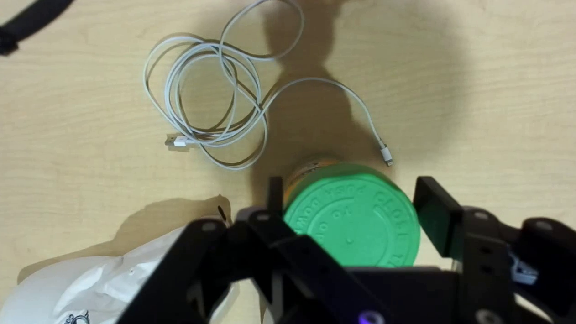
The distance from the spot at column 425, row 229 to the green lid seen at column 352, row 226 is 3.3 cm.
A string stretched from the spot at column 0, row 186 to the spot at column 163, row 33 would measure 28.4 cm.
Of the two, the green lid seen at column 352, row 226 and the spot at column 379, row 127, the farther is the spot at column 379, row 127.
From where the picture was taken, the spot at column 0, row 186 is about 42.4 cm away.
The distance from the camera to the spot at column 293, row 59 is 38.5 cm.
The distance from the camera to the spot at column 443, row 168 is 39.1 cm.
